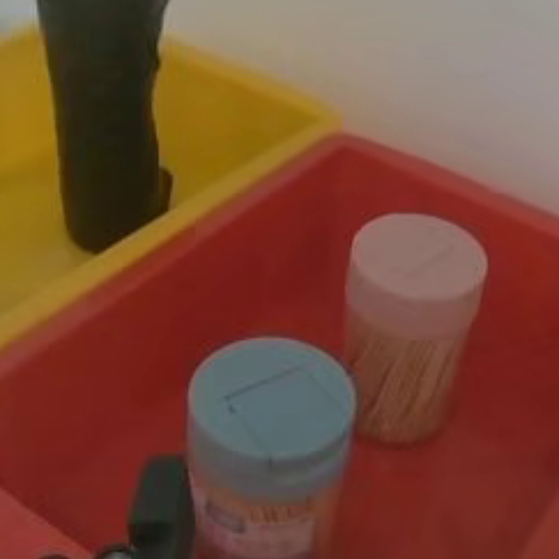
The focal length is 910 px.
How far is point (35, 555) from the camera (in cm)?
23.6
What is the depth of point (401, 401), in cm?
34.6
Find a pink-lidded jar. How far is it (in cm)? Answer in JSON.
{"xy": [417, 267], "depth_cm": 32.2}
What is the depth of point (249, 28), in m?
0.477
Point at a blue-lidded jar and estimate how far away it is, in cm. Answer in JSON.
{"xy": [274, 406], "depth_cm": 26.2}
